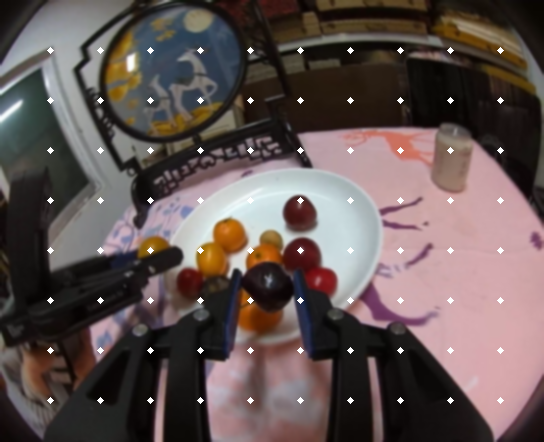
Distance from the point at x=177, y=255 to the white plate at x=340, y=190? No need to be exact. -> 206 mm
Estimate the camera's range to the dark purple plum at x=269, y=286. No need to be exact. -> 114 mm
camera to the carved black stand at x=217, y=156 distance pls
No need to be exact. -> 408 mm
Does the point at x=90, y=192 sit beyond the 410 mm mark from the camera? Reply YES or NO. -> YES
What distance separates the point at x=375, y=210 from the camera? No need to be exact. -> 199 mm
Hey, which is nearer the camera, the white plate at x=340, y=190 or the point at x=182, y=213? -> The white plate at x=340, y=190
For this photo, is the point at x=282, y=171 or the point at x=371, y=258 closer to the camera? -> The point at x=371, y=258
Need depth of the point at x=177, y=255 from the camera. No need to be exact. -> 170 mm
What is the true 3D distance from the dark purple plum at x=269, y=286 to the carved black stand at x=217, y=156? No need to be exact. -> 356 mm
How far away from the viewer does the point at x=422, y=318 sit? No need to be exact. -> 133 mm
